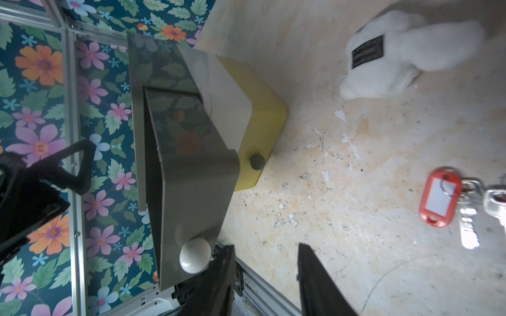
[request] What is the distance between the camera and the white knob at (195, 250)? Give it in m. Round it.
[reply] I'd say 0.17 metres.
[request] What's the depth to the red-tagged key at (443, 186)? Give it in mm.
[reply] 153 millimetres, roughly.
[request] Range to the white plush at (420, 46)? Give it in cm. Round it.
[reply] The depth is 13 centimetres.
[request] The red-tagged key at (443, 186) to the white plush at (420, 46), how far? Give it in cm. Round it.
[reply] My estimate is 11 centimetres.
